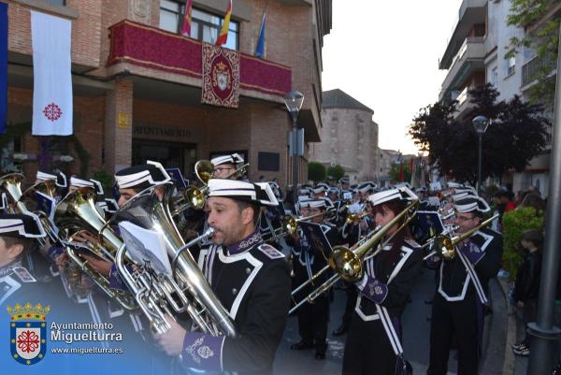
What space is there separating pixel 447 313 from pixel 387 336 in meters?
1.10

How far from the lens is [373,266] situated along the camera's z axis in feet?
12.0

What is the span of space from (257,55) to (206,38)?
1984mm

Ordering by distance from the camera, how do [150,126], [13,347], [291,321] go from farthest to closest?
[150,126], [291,321], [13,347]

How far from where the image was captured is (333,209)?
23.3ft

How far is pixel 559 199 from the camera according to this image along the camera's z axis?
3924 mm

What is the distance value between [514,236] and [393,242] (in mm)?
5449

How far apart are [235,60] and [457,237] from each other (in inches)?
509

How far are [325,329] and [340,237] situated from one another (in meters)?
3.16

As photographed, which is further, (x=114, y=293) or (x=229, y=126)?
(x=229, y=126)

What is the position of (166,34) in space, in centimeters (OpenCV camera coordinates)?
(-346, -467, 1393)

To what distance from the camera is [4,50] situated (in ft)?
34.6

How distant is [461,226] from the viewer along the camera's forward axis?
4.44 m

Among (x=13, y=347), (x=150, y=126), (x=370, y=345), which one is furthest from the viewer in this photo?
(x=150, y=126)

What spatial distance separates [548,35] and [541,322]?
11.9 m

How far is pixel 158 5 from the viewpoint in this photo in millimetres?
15148

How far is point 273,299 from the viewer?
2275 millimetres

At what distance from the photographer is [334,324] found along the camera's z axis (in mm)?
6996

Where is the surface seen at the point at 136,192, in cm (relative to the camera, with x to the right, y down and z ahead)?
(-125, 4, 396)

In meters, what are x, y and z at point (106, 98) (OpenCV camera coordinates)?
(-5.50, -2.80, 14.43)

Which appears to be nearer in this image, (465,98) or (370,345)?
(370,345)

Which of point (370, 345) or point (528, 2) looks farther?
point (528, 2)

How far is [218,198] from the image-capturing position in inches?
99.6
